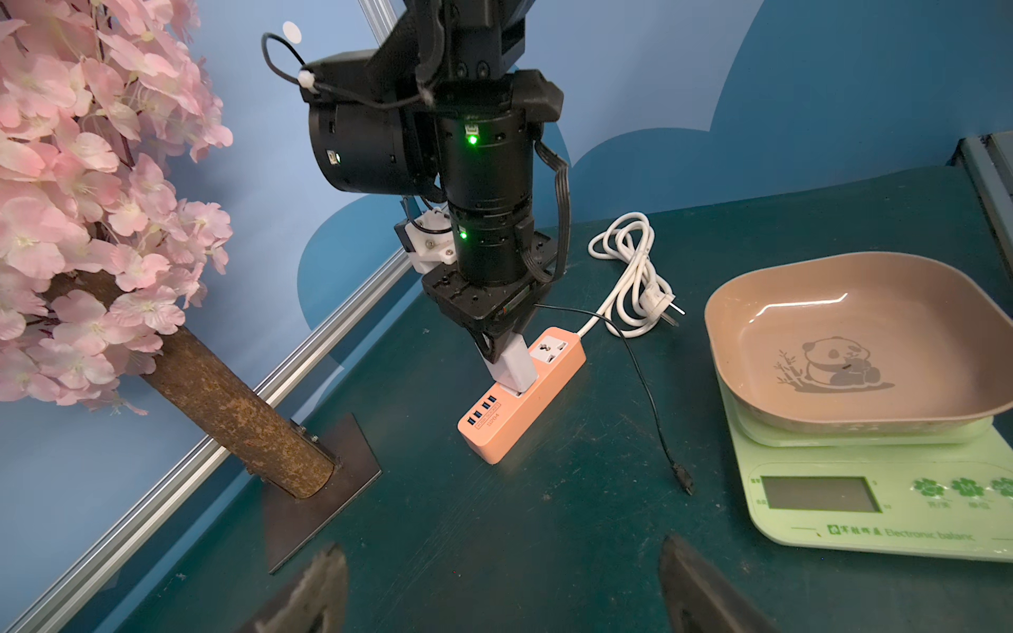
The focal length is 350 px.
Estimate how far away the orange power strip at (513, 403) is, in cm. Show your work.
True span ≈ 15.3 cm
Opposite edges: (471, 448), (579, 336)
Apparent span = √((579 - 471)² + (448 - 336)²) = 156 px
Depth = focal length × true span / apparent span = 350 × 15.3 / 156 = 34.3 cm
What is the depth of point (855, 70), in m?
0.380
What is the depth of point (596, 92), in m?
0.514
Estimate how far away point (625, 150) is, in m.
0.543
